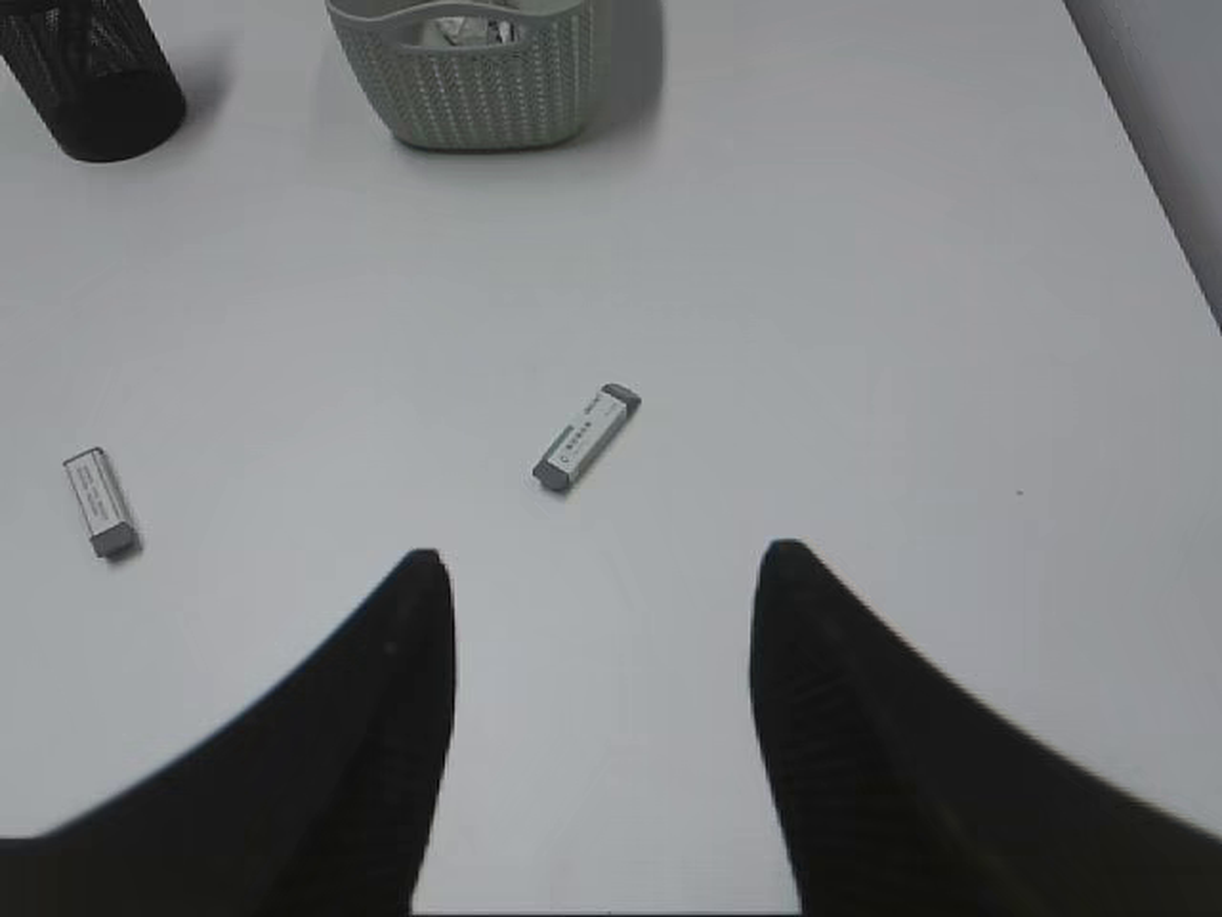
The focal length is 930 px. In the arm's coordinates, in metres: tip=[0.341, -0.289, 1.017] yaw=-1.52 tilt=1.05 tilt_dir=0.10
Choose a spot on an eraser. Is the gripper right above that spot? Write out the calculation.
Eraser: at (575, 449)
Going straight down, the gripper lands at: (655, 914)
Offset right in the image ≈ -0.026 m
Offset up in the image ≈ 0.178 m
Image right, in the arm's axes = (cos(yaw), sin(yaw)) = (cos(-1.52), sin(-1.52)) = (0.051, -0.999)
Image up, in the arm's axes = (-sin(yaw), cos(yaw)) = (0.999, 0.051)
Move = offset right · image right + offset up · image up = -0.026 · (0.051, -0.999) + 0.178 · (0.999, 0.051) = (0.176, 0.035) m
New position = tip + move = (0.341, -0.289) + (0.176, 0.035) = (0.517, -0.254) m
Length of the move = √(0.176² + 0.035²) = 0.179 m
Lined up (within 0.02 m)? 0.179 ≥ 0.02, so no
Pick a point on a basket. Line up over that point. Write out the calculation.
Basket: at (524, 94)
Going straight down, the gripper lands at: (655, 914)
Offset right in the image ≈ -0.051 m
Offset up in the image ≈ 0.380 m
Image right, in the arm's axes = (cos(yaw), sin(yaw)) = (cos(-1.52), sin(-1.52)) = (0.051, -0.999)
Image up, in the arm's axes = (-sin(yaw), cos(yaw)) = (0.999, 0.051)
Move = offset right · image right + offset up · image up = -0.051 · (0.051, -0.999) + 0.380 · (0.999, 0.051) = (0.377, 0.070) m
New position = tip + move = (0.341, -0.289) + (0.377, 0.070) = (0.718, -0.219) m
Length of the move = √(0.377² + 0.070²) = 0.383 m
Already lined up (within 0.02 m)? 0.383 ≥ 0.02, so no
